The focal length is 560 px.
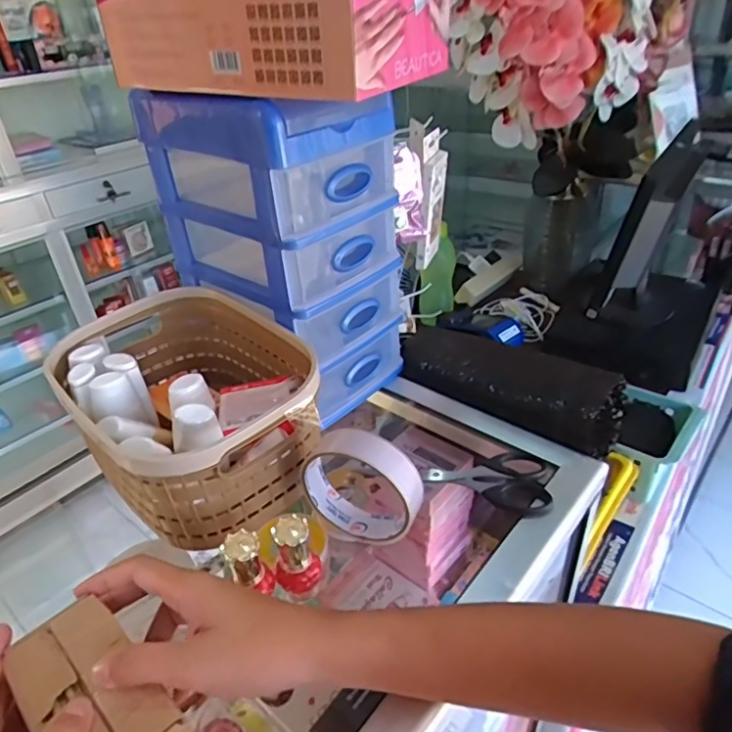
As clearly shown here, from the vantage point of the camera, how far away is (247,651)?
0.28m

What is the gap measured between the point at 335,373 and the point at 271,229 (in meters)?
0.15

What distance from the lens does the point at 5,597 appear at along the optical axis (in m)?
1.54

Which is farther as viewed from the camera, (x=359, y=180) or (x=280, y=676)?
(x=359, y=180)

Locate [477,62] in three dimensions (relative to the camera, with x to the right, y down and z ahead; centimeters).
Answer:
(20.5, -56.1, 103.4)

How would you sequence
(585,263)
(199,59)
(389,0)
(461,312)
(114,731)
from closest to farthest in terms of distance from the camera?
(114,731)
(389,0)
(199,59)
(461,312)
(585,263)

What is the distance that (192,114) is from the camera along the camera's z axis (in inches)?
16.19

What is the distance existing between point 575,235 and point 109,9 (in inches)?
38.93

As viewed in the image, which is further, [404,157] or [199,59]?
[404,157]

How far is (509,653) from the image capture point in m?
0.29

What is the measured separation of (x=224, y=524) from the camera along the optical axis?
38.8 cm

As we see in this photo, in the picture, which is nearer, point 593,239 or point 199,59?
point 199,59

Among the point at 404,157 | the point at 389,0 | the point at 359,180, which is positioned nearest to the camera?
the point at 389,0

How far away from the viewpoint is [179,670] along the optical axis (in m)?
0.27

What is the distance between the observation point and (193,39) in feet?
1.20

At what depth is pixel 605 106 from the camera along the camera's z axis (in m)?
1.00

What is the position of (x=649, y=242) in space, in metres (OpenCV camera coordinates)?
(0.433, -0.189, 0.855)

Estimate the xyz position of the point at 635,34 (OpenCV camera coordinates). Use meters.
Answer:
(0.439, -0.539, 0.910)

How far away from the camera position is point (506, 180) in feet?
9.03

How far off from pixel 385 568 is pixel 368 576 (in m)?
0.02

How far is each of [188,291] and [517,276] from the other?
0.96m

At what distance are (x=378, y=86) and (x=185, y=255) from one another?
253 millimetres

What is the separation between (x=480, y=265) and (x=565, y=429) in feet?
2.63
